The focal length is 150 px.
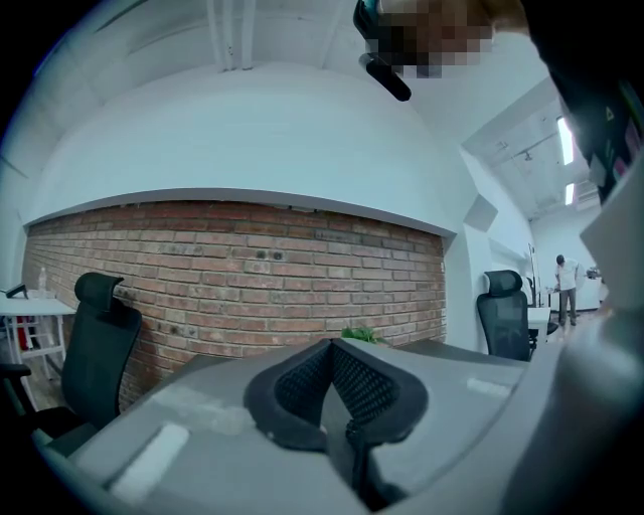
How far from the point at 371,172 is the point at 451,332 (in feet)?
3.498

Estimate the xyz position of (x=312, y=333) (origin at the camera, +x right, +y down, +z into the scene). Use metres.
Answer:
(-0.049, 0.313, 0.603)

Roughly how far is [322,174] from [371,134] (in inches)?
20.03

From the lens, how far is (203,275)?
53.3 cm

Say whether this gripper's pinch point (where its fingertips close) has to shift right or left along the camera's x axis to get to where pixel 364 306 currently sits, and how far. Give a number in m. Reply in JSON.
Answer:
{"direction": "right", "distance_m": 0.182}

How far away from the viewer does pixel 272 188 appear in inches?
20.73

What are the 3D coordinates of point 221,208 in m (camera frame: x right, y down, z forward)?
(-0.463, -0.231, 0.593)

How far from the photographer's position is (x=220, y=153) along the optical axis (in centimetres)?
49.4

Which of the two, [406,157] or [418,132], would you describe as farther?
[418,132]

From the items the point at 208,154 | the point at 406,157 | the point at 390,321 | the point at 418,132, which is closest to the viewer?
the point at 208,154

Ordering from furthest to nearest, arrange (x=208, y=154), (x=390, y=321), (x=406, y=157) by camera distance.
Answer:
1. (x=406, y=157)
2. (x=390, y=321)
3. (x=208, y=154)

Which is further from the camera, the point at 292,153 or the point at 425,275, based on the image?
the point at 425,275

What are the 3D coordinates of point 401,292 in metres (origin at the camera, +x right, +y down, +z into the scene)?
(0.413, 0.173, 0.745)

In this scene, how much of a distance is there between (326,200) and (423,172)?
0.729 meters

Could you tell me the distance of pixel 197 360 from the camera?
0.412 m

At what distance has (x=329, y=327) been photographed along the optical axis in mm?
625

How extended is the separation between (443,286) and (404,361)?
1.072m

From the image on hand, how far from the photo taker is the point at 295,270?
2.076ft

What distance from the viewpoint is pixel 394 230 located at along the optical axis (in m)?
0.800

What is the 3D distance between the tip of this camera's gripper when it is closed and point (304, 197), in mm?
555

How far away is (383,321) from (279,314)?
1.627 ft

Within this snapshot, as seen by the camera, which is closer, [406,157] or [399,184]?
[399,184]

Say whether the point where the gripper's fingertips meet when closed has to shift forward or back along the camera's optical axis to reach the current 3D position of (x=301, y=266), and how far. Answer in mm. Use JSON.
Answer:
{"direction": "forward", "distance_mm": 532}

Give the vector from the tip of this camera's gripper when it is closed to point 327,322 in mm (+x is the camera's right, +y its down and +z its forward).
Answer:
(7, 218, 517)

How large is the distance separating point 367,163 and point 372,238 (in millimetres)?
386

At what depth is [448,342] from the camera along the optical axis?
74.8cm

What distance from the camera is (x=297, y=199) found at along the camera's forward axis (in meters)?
0.583
